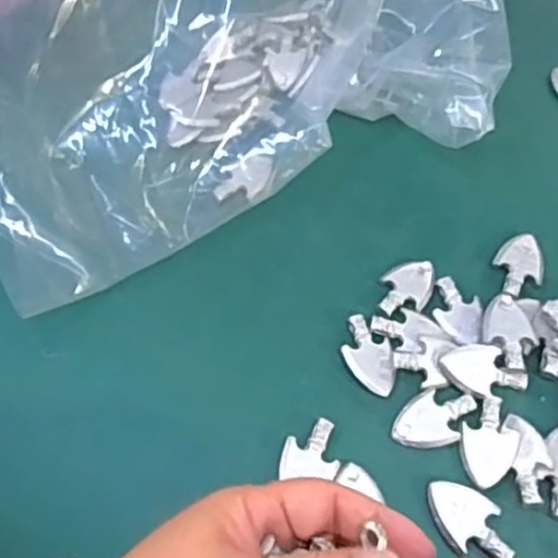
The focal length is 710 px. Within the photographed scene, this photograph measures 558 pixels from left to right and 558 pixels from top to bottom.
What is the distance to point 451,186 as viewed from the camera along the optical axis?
40.1 cm

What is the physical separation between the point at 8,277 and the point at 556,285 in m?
0.276

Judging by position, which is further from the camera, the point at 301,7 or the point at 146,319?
the point at 301,7

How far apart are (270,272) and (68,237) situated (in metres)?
0.106

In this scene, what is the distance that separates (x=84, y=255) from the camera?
0.360 m

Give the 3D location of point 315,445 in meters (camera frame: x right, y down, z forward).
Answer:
(0.016, 0.074, 0.323)

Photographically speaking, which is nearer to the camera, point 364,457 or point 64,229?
point 364,457

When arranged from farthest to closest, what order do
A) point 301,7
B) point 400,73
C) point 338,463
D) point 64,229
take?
1. point 301,7
2. point 400,73
3. point 64,229
4. point 338,463

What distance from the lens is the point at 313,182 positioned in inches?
15.72

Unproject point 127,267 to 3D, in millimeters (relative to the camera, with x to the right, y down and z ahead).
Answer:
(-79, -6, 366)

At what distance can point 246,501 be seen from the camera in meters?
0.261

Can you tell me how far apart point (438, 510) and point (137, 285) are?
0.177 metres

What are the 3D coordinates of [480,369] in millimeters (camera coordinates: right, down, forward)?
(95, 42, 341)

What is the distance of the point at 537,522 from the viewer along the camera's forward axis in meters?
0.316

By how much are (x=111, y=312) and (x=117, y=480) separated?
0.263ft

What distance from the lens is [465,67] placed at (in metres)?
0.403

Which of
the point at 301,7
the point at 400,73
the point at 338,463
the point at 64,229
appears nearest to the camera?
the point at 338,463

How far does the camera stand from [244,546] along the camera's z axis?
0.813 ft

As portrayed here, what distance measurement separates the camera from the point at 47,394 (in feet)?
1.095

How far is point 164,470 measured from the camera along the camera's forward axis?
32.2cm

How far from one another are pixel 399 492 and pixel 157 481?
108 mm

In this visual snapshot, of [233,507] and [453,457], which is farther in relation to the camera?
[453,457]

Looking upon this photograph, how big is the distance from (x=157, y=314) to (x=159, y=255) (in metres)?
0.035
